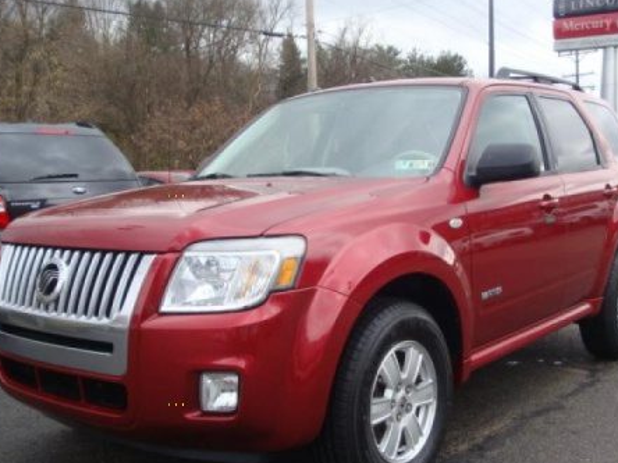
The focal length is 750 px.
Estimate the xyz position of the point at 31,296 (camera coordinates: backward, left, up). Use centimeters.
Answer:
(-296, 109, -26)

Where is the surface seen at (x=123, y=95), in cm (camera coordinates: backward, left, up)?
(-3159, 773, 568)

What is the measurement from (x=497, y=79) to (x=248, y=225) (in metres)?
2.19

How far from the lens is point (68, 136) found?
6.89m

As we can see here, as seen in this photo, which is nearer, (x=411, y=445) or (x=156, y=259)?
(x=156, y=259)

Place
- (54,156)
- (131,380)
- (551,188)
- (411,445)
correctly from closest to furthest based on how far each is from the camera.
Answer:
(131,380), (411,445), (551,188), (54,156)

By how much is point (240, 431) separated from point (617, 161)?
370 cm

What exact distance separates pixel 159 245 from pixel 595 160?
331 cm

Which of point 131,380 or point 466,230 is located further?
point 466,230

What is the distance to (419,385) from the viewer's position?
3.10 meters

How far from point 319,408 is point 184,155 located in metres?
25.4

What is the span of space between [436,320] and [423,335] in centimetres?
34

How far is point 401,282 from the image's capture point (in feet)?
10.1

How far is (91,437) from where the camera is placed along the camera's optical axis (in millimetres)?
3702

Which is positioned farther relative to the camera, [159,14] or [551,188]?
[159,14]

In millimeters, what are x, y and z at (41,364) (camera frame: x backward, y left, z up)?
(-2876, 1021, -510)

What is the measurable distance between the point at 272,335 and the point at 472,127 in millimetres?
1710

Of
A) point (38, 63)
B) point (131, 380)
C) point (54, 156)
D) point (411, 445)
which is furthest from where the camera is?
point (38, 63)

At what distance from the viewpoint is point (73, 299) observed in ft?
9.05

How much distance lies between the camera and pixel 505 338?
3780mm

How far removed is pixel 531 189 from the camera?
12.9ft

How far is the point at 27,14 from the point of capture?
29.3 m

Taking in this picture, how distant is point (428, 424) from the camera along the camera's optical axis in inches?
123
